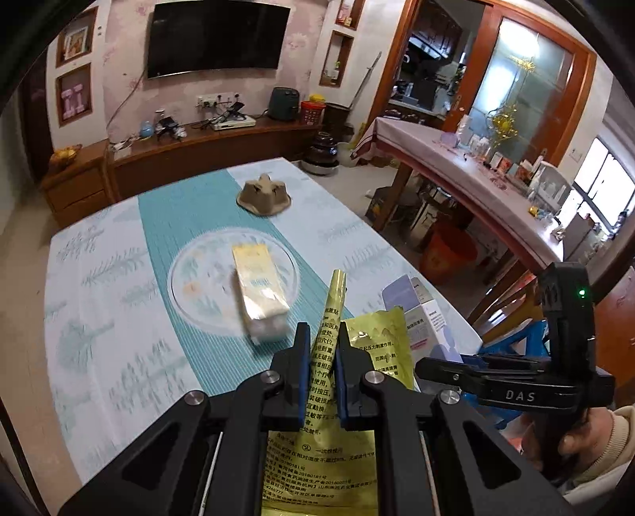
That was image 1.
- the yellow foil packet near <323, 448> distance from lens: 8.4cm
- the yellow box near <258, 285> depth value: 28.6cm
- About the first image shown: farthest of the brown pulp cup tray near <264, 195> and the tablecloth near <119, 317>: the brown pulp cup tray
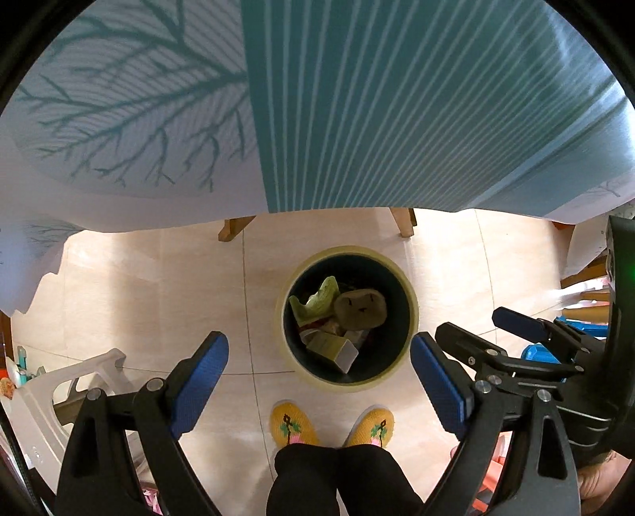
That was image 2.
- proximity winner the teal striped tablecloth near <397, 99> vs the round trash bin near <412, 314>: the teal striped tablecloth
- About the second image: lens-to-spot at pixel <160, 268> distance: 59.7cm
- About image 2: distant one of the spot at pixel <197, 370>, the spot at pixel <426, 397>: the spot at pixel <426, 397>
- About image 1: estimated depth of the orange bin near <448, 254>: 120.3cm
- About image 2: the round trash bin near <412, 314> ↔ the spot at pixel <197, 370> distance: 36.8cm
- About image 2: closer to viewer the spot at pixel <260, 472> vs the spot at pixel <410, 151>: the spot at pixel <410, 151>
